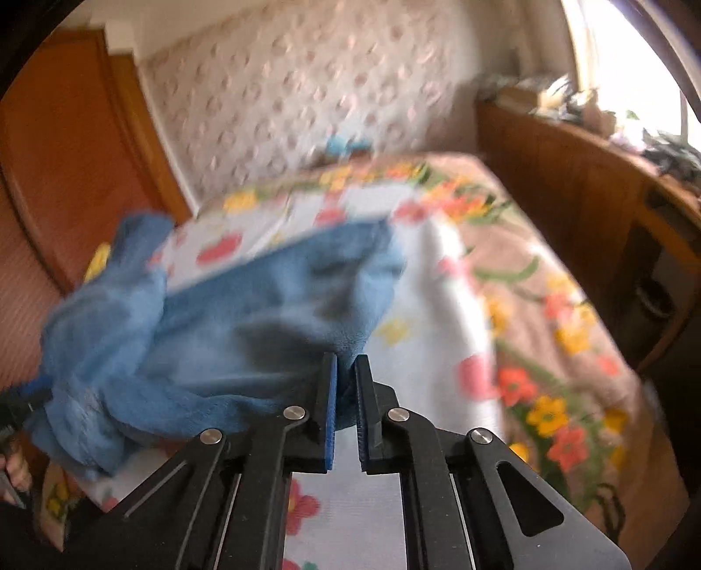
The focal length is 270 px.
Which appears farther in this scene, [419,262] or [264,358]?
[419,262]

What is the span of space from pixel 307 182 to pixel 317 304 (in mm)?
1200

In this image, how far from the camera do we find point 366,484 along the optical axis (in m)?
0.12

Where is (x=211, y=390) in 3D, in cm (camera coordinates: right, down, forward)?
(-9.3, 7.0, 16.4)

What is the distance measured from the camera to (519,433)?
29.7 centimetres

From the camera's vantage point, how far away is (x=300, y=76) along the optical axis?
4.676 ft

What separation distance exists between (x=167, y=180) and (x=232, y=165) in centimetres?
59.0

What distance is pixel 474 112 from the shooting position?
4.978ft

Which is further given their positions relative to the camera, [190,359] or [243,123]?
[243,123]

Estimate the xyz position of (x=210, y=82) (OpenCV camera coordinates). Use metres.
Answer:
(-0.987, -1.549, 1.369)

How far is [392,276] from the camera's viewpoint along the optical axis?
0.23 meters

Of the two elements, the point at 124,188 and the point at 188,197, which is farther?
the point at 188,197

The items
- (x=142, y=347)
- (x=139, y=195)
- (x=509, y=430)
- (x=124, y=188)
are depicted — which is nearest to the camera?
(x=142, y=347)

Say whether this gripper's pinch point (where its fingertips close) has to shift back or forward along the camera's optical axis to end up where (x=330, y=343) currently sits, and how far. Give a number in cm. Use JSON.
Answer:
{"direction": "forward", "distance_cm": 3.3}

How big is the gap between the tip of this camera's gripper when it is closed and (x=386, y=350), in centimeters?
6.2

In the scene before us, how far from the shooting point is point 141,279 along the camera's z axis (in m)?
0.26

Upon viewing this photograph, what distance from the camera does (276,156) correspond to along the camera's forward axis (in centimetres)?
185.2

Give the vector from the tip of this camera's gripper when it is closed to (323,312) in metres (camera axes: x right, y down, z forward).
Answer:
(-0.015, -0.021, 0.060)

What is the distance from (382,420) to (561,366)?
46.3 cm

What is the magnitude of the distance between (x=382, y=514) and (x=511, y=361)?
1.290ft

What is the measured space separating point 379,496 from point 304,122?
2.08 m

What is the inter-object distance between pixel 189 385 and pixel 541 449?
1.478 ft

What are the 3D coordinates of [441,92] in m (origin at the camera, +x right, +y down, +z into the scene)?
(0.699, -1.408, 1.439)

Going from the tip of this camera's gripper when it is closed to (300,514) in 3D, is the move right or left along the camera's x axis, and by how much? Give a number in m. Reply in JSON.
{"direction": "left", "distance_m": 0.026}

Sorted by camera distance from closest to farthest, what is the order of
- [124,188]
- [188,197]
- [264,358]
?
[264,358] → [124,188] → [188,197]

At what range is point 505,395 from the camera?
13.85 inches

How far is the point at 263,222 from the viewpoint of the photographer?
386mm
